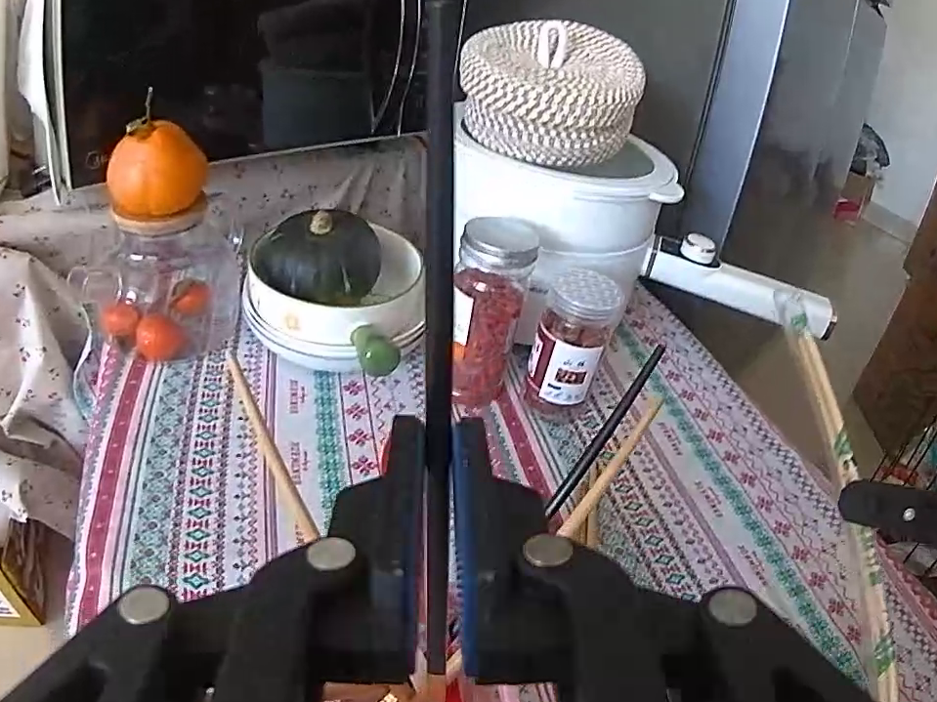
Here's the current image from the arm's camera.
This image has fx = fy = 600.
Question: Determine the 3D coordinates of the green squash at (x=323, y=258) in the camera frame, defined as x right, y down, z forward, and express them in cm.
Answer: (-8.9, -2.1, 47.4)

